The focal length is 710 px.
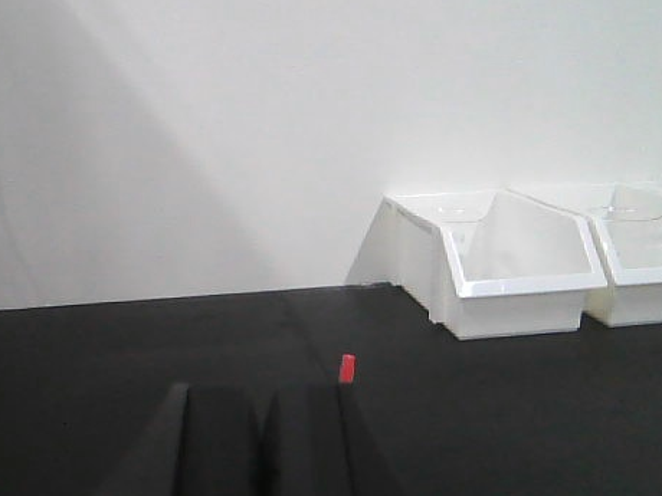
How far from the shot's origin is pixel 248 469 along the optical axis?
0.301 feet

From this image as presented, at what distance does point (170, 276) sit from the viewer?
859 millimetres

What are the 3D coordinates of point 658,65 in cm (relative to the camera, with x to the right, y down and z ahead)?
(40.8, -23.0, 94.3)

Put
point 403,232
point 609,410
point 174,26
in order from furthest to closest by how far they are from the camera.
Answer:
1. point 403,232
2. point 174,26
3. point 609,410

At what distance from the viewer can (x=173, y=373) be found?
647 millimetres

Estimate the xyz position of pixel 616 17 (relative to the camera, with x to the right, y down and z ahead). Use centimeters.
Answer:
(34.6, -28.1, 91.2)

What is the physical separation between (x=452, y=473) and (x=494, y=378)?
0.166m

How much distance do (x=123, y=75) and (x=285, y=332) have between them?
0.345 m

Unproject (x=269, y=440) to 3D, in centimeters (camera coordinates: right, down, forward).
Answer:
(-0.8, 2.6, 9.7)

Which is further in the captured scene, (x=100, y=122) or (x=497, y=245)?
(x=497, y=245)

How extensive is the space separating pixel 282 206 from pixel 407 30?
0.254 m

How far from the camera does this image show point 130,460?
0.091 meters

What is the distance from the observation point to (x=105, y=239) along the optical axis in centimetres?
82.9

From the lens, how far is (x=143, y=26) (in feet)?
2.573

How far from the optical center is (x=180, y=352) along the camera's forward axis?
693 millimetres

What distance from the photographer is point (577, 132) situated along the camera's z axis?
94.1 centimetres

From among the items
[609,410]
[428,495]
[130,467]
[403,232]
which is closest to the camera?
[130,467]

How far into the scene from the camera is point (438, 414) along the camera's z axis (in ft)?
1.897

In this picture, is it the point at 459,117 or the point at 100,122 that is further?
the point at 459,117

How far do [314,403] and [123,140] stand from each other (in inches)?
29.77

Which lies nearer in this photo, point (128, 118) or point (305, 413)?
point (305, 413)

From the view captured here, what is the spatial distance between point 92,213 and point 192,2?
0.268 metres

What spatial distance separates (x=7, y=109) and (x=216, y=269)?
0.992 feet
